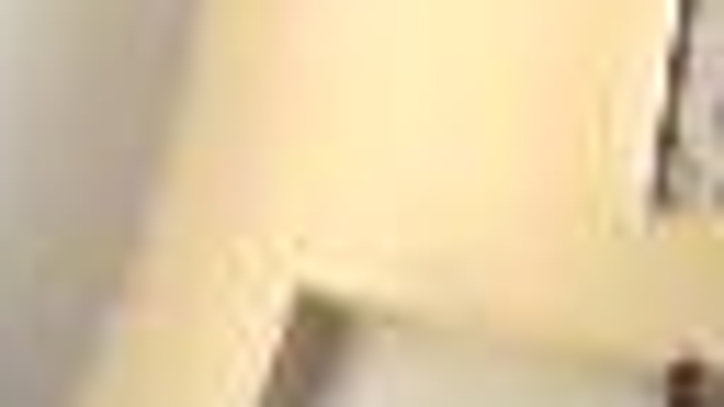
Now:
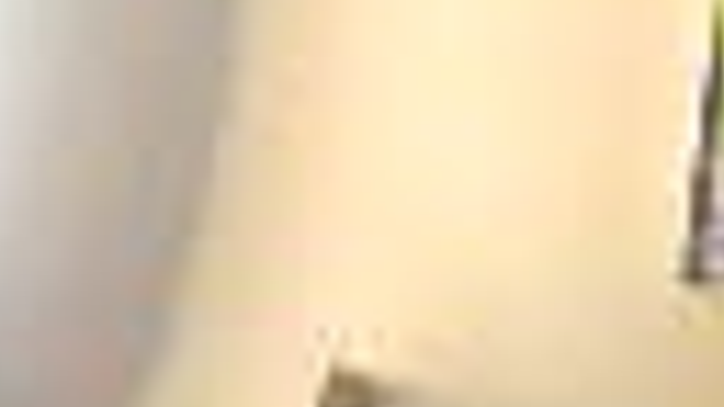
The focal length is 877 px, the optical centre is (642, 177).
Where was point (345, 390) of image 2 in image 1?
[311, 308]
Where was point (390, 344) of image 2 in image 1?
[358, 263]
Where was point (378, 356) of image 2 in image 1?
[346, 275]
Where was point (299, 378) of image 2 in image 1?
[267, 296]
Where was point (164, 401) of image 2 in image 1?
[134, 318]
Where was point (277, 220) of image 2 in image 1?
[249, 136]
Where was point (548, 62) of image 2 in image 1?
out of view
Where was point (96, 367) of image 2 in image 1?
[67, 283]
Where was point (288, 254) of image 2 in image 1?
[260, 170]
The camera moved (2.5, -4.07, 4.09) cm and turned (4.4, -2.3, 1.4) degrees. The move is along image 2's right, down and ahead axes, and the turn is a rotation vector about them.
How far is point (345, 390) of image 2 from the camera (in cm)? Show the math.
In image 1: (311, 308)
Lens distortion: too large to triangulate
Estimated depth ≈ 356.1 cm
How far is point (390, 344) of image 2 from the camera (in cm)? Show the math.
In image 1: (358, 263)
Lens distortion: too large to triangulate
Estimated depth ≈ 353.6 cm
